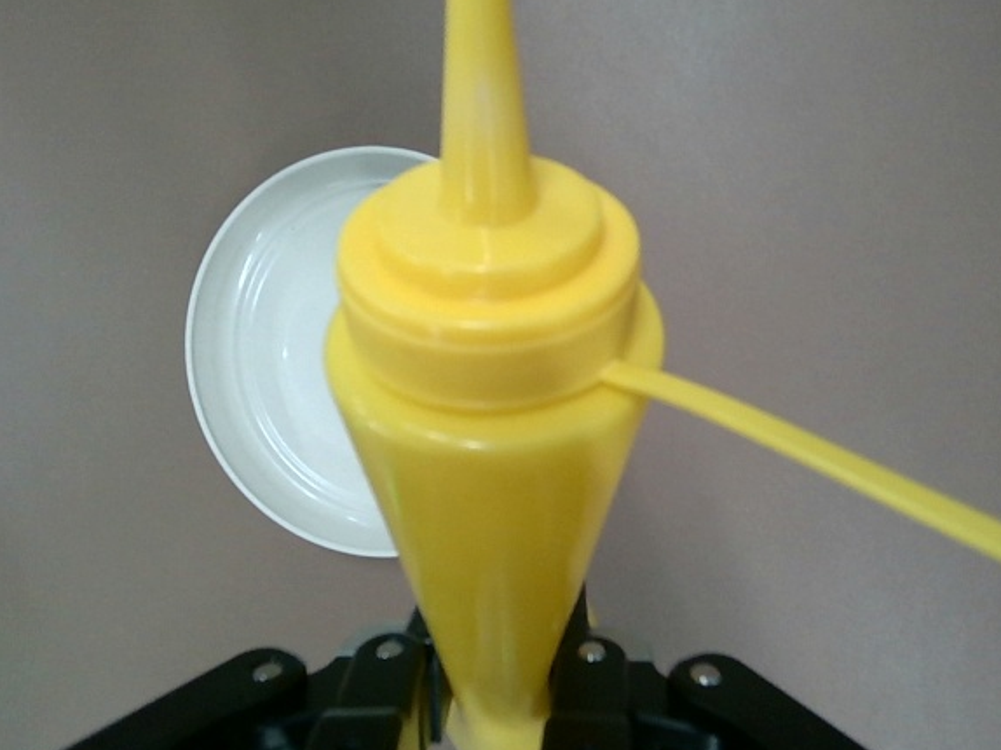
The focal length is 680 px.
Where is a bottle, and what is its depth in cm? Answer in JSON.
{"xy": [490, 288], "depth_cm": 6.6}
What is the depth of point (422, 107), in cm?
34.2
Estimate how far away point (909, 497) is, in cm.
30.9
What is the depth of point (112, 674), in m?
0.39
